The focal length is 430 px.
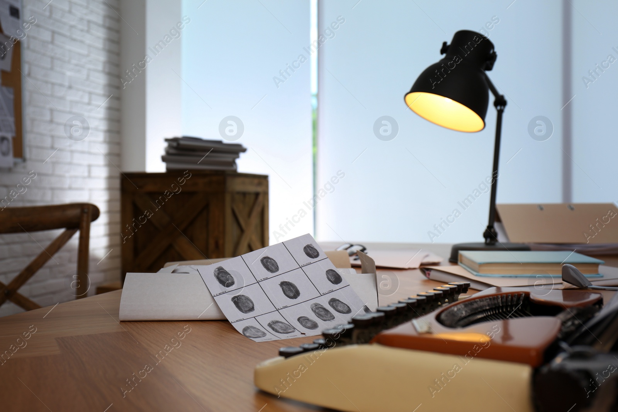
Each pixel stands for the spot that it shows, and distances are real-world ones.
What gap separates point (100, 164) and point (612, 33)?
3.29 meters

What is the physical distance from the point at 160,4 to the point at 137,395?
122 inches

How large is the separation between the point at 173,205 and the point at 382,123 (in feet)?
5.53

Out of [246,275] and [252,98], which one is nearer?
[246,275]

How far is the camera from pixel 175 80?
3.08 metres

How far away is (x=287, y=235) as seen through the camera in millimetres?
3490

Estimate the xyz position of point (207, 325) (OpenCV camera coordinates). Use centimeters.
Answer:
(-13, 15, 54)

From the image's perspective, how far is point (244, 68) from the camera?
3.30m

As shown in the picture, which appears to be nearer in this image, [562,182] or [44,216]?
[44,216]

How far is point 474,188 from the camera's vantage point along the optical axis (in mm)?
2965

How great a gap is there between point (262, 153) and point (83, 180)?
1261 mm

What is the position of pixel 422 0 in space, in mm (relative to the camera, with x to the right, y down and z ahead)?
(804, -1458, 3072)

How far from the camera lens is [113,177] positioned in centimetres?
284

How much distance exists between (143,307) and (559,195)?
295cm

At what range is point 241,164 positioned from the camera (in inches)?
131

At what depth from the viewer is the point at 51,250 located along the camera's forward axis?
1.29m

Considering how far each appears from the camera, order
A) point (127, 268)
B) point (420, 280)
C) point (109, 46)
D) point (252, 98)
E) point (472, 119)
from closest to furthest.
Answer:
point (420, 280) → point (472, 119) → point (127, 268) → point (109, 46) → point (252, 98)

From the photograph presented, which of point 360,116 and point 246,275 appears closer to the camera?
point 246,275

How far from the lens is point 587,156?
2.75m

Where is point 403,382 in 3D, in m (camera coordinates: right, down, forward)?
(0.06, 0.12, 0.29)

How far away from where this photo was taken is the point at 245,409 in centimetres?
32

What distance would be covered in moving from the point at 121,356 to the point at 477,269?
0.65 meters

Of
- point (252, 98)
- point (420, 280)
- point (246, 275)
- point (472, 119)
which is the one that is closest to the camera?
point (246, 275)
